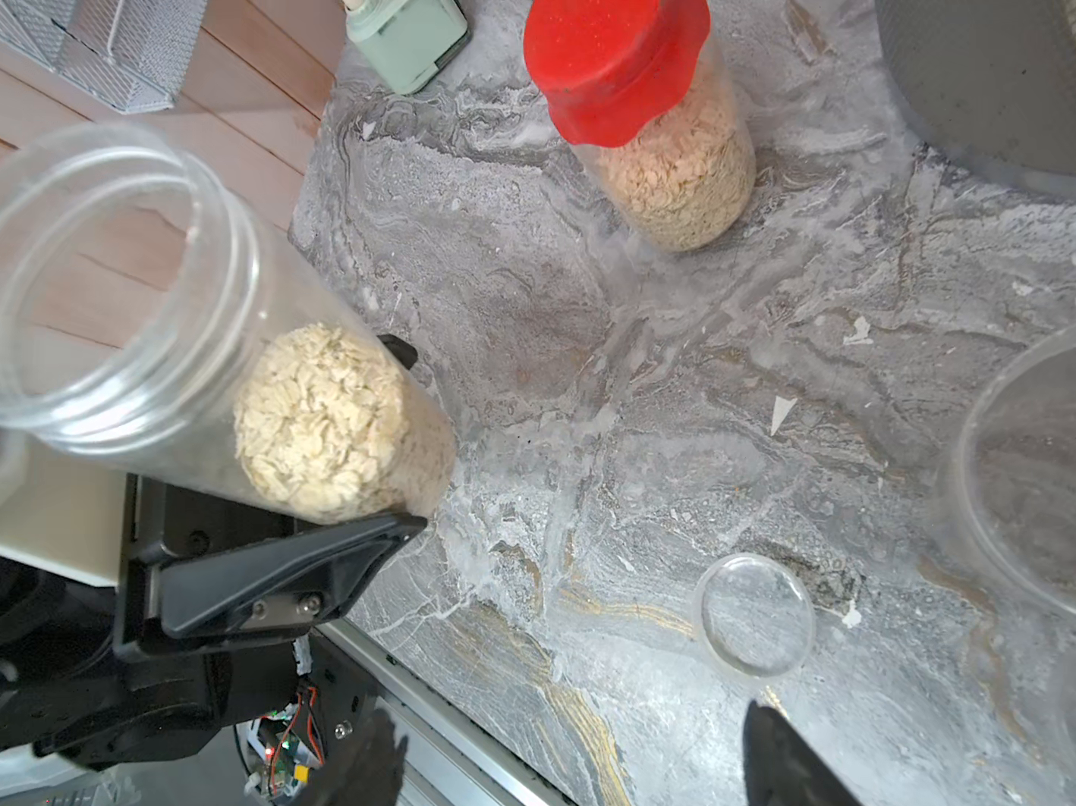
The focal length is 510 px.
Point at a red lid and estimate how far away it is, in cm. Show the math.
Position in the image: (612, 54)
Edges: (530, 73), (693, 73)
Size in pixels = 693 - 530 = 163 px
Physical size ≈ 6.4 cm
Distance = focal length * physical size / size in pixels = 510 * 6.4 / 163 = 20.0 cm
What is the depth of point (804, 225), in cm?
26.8
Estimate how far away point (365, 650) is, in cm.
39.1
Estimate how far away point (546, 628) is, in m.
0.309
